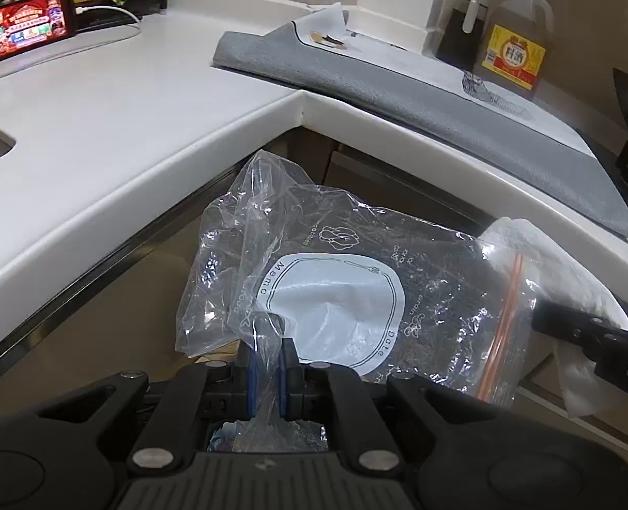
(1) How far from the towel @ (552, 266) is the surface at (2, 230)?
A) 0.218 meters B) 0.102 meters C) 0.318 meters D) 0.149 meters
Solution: C) 0.318 meters
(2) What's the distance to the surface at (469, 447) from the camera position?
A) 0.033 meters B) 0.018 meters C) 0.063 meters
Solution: C) 0.063 meters
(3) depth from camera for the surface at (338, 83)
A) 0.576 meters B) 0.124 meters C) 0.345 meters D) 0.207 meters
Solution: C) 0.345 meters
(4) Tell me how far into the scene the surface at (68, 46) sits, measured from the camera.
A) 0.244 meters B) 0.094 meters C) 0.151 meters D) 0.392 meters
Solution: D) 0.392 meters
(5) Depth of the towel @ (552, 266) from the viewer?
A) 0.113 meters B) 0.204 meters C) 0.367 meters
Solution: B) 0.204 meters
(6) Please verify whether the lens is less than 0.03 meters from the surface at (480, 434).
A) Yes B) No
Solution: B) No
